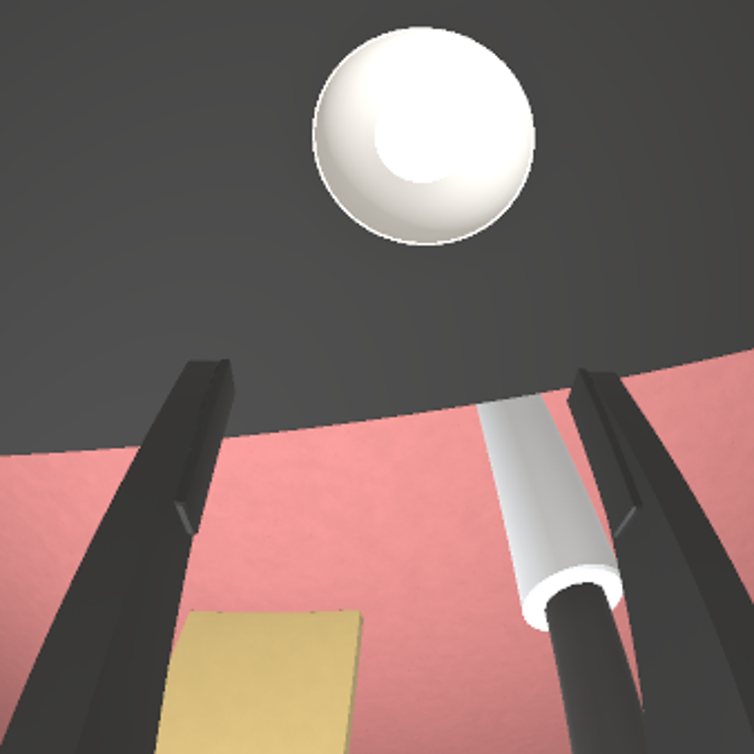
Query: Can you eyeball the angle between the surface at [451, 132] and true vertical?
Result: 90 deg
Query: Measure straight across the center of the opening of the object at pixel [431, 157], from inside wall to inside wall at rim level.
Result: 0.10 m
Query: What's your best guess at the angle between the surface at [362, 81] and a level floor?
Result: 51 deg
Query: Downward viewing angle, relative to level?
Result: 64 deg
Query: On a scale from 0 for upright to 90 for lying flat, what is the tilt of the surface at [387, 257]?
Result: 90 deg
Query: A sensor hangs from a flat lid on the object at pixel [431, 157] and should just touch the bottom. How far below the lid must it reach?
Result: 0.04 m
